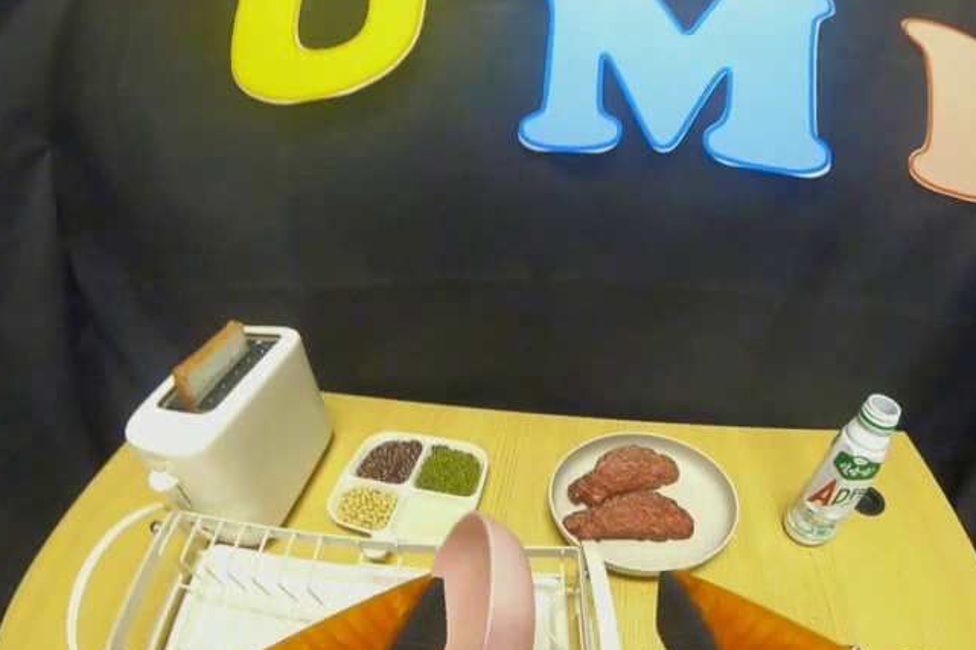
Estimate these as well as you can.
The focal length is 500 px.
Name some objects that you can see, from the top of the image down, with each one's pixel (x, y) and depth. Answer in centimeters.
1. bread slice: [197, 375], 39.7 cm
2. white toaster: [239, 430], 38.9 cm
3. brown fried meat: [625, 469], 53.2 cm
4. white bottle: [844, 475], 39.5 cm
5. round plate: [702, 487], 52.8 cm
6. white divided tray: [419, 516], 47.3 cm
7. brown fried meat: [650, 516], 47.6 cm

